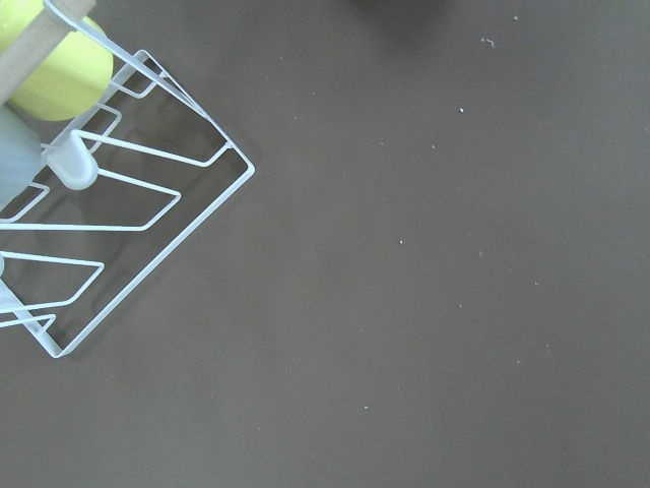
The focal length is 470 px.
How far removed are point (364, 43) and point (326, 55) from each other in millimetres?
30

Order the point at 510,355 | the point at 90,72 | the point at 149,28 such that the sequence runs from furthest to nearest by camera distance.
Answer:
the point at 149,28, the point at 510,355, the point at 90,72

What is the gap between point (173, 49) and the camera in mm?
382

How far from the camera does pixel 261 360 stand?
1.246ft

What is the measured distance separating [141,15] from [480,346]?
378 mm

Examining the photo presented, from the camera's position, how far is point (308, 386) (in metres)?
0.376

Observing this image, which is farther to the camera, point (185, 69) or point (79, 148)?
point (185, 69)

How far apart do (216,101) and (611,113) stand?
11.90 inches

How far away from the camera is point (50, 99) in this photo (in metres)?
0.284

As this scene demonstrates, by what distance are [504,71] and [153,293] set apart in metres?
0.326

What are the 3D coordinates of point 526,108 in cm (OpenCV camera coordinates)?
(15.2, -10.4, 35.6)

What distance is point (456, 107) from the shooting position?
36.1 centimetres

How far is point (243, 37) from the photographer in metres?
0.377

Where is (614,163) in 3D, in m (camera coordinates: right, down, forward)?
(0.215, -0.062, 0.350)

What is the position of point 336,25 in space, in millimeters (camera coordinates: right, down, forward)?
(9, -173, 369)

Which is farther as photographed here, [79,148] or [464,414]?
[464,414]

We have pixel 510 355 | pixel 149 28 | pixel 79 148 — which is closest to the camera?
pixel 79 148

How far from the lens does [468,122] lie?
361mm

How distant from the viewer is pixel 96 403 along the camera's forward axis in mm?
395

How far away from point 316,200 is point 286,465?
0.213m

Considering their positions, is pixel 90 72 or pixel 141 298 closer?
pixel 90 72

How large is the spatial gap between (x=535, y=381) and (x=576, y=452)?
2.42 inches

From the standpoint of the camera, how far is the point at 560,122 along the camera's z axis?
35.4cm
